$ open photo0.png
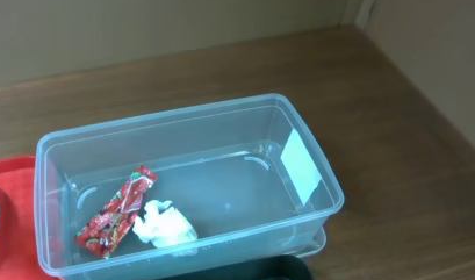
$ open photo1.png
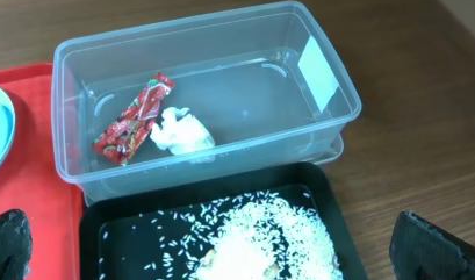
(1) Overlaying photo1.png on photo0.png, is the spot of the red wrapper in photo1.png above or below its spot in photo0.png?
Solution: above
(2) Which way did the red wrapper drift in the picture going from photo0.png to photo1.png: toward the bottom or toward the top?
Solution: toward the top
